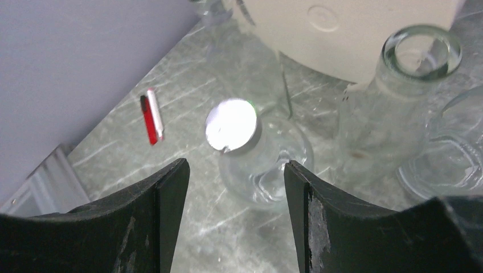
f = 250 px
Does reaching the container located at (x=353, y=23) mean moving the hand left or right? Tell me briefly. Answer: I'd say right.
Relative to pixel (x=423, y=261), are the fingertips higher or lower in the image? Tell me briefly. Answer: In the image, the fingertips appear higher than pixel (x=423, y=261).
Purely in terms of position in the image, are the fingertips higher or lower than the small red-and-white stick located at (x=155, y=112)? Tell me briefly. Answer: In the image, the fingertips appear lower than the small red-and-white stick located at (x=155, y=112).
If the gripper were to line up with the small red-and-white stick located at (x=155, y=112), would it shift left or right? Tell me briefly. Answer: My answer: left.
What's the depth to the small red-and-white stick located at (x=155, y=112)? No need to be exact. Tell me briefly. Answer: The camera is 18 in from the small red-and-white stick located at (x=155, y=112).
